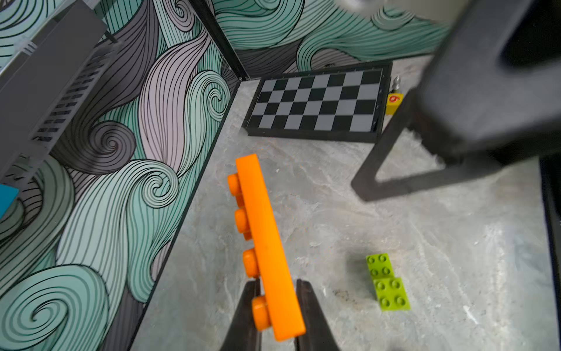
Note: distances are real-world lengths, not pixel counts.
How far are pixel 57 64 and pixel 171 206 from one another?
386 mm

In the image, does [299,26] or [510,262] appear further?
[299,26]

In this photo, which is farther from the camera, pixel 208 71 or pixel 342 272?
pixel 208 71

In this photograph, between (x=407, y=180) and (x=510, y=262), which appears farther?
(x=510, y=262)

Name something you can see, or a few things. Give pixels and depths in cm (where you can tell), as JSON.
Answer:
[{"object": "long orange lego brick", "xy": [263, 237], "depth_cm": 7.3}, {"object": "small yellow block", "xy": [395, 103]}]

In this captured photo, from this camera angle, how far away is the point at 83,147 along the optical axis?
39.7cm

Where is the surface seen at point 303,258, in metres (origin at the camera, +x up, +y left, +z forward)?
(-0.152, -0.054, 0.400)

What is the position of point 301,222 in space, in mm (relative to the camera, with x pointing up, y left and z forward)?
(-89, -53, 431)

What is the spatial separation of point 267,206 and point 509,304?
0.403 meters

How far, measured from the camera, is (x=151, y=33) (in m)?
0.490

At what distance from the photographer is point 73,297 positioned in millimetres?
397

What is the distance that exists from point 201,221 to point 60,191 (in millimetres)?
282

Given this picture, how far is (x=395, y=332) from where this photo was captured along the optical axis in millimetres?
303

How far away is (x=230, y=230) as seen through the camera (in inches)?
19.60

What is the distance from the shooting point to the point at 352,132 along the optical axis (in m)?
0.423

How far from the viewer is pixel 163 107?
53.3cm

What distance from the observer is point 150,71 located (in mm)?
497

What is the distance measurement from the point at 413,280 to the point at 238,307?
0.357m
